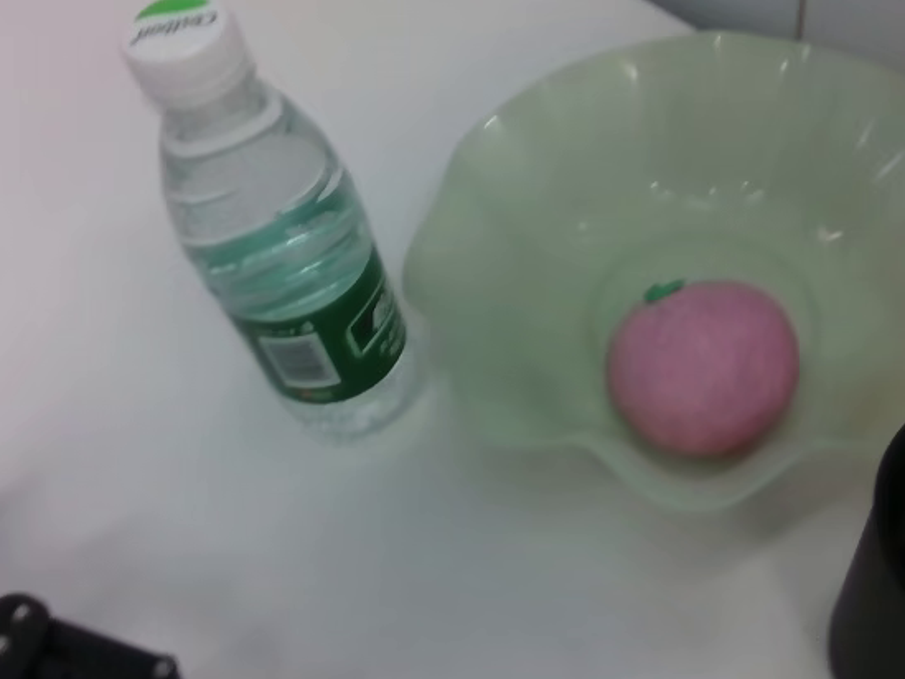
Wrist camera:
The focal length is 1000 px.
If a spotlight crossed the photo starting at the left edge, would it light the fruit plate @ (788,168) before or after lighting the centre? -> After.
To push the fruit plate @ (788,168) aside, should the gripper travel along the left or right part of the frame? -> Right.
